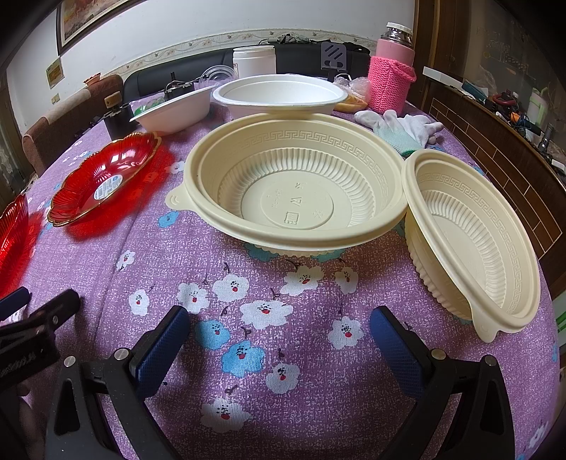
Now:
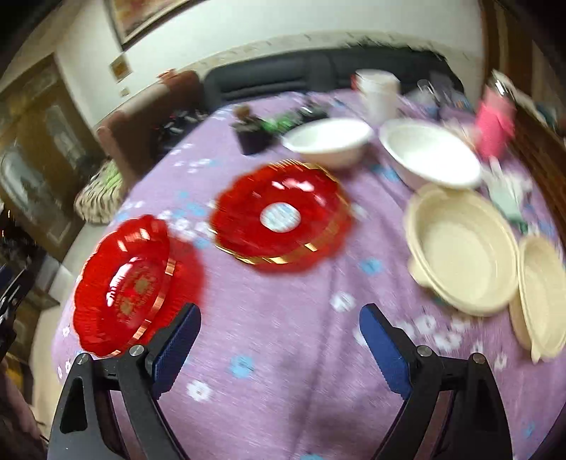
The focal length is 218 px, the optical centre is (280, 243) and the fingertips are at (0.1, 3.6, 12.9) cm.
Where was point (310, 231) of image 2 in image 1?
[117, 191]
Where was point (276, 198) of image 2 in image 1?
[112, 171]
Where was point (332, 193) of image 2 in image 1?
[151, 151]
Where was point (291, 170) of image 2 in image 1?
[128, 142]
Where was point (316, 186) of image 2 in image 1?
[143, 150]
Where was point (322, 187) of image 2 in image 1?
[146, 149]
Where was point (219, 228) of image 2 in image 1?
[56, 204]
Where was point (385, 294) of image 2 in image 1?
[172, 247]
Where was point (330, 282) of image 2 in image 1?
[121, 241]
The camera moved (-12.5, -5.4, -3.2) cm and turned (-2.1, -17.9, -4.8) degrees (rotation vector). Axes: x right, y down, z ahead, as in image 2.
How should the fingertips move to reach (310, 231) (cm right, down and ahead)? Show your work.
In image 1: (117, 191)
Lens distortion: too large to triangulate
Depth ≈ 24.1 cm
Right of the camera = (x - centre x) × depth / focal length = (310 - 280) × 24.1 / 218 = 3.3 cm
Down from the camera = (y - centre y) × depth / focal length = (231 - 243) × 24.1 / 218 = -1.3 cm
From the fingertips = (right, down, depth) - fingertips = (3.3, -1.3, 24.1) - (0.1, 3.6, 12.9) = (3.2, -4.9, 11.2) cm
Would the fingertips close on that exact spot? no
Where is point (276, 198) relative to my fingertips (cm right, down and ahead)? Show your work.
In image 1: (112, 171)
Lens distortion: too large to triangulate
Depth ≈ 28.3 cm
Right of the camera ≈ -0.5 cm
Down from the camera ≈ -6.0 cm
From the fingertips = (right, down, depth) - fingertips = (-0.5, -6.0, 28.3) - (0.1, 3.6, 12.9) = (-0.6, -9.6, 15.4) cm
Would the fingertips close on that exact spot? no
